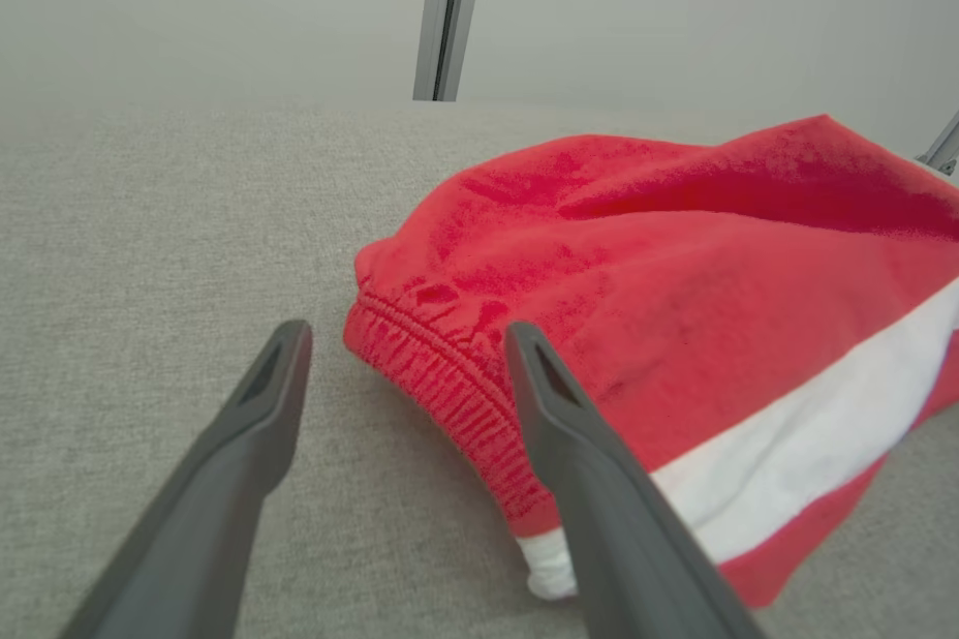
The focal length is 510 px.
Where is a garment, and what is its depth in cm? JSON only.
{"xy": [756, 288], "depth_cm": 15.1}
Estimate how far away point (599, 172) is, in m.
0.224
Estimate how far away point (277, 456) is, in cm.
8.3
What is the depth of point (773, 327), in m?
0.148
